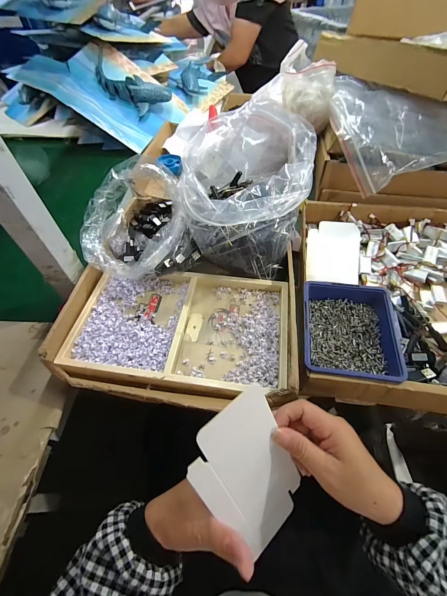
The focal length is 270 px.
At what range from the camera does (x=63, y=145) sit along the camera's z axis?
2.812ft

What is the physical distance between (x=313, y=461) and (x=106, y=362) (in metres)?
0.295

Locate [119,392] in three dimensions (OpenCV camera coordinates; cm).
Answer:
(-13.6, 12.3, 34.8)

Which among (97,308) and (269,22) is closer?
(97,308)

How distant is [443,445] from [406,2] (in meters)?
1.110

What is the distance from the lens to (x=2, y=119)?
0.948m

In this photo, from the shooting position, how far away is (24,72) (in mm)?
776

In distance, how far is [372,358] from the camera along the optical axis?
361mm

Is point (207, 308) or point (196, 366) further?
point (207, 308)

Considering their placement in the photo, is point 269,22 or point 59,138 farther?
point 269,22

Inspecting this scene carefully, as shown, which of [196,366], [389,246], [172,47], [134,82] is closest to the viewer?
[196,366]

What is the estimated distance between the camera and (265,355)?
1.278 ft

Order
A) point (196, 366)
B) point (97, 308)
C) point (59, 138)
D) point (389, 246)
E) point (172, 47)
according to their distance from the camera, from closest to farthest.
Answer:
point (196, 366)
point (97, 308)
point (389, 246)
point (59, 138)
point (172, 47)

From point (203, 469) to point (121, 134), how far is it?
2.969 feet

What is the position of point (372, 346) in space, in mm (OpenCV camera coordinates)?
(208, 68, 373)

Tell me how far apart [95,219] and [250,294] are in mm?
295

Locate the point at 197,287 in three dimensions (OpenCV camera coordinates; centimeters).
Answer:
(-4.6, -1.9, 47.1)

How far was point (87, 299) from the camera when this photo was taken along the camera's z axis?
44.1 cm

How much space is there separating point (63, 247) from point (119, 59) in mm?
819

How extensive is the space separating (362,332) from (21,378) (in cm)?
50.9

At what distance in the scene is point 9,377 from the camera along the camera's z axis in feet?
1.301

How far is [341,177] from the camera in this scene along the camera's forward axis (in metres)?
0.569

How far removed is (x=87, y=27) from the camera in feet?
2.631
